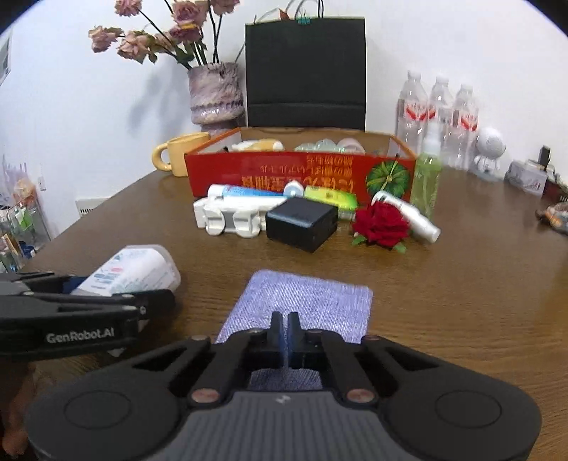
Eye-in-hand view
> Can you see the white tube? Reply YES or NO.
YES.
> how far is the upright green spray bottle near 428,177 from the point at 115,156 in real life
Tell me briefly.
Just about 97.9 cm.
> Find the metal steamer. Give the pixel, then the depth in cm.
I don't see a metal steamer.
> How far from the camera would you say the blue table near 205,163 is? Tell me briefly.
I don't see a blue table.
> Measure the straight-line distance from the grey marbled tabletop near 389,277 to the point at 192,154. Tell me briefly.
I can't tell, because I don't see any grey marbled tabletop.
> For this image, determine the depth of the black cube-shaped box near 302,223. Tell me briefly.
Estimated at 24.1 cm.
